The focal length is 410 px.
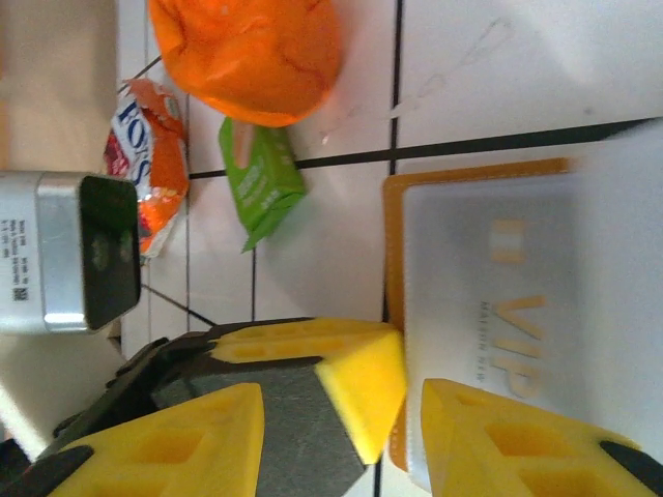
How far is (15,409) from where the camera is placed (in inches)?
3.95

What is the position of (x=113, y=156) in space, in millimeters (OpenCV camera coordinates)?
(-166, -73, 309)

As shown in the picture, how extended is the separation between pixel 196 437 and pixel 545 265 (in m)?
0.084

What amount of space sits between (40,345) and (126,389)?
27 millimetres

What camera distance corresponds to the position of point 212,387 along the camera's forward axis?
10.8 centimetres

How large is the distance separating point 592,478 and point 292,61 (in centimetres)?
13.5

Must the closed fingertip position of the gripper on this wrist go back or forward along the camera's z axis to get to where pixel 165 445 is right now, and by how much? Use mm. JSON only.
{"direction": "back", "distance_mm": 20}

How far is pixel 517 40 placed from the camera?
0.111 metres

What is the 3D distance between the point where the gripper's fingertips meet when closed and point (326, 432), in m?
0.023

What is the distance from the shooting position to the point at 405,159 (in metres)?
0.143

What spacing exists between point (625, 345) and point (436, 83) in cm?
9.2

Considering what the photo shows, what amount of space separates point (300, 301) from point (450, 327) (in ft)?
0.304

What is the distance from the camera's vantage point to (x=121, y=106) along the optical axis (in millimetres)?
300

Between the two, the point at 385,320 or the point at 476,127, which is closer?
the point at 476,127

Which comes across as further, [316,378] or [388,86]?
[388,86]

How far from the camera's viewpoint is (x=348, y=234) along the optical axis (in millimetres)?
168

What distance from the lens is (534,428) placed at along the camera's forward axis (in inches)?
2.72

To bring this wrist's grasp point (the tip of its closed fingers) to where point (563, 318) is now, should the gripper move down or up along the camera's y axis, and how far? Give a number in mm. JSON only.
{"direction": "up", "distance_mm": 19}

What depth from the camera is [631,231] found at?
0.279ft

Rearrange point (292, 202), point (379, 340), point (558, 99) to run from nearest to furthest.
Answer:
point (558, 99), point (379, 340), point (292, 202)

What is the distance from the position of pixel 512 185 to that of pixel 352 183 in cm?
7.3

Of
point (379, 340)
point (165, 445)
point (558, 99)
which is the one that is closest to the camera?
point (165, 445)

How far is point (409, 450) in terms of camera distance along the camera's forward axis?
5.19 inches

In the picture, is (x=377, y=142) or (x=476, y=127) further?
(x=377, y=142)

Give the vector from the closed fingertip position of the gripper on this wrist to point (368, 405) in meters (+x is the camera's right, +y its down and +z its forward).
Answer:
(0.008, 0.009, 0.023)

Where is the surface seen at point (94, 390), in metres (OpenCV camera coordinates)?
(-0.069, 0.040, 0.119)

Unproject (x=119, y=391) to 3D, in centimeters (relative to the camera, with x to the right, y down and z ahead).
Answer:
(-5.7, 3.7, 10.9)
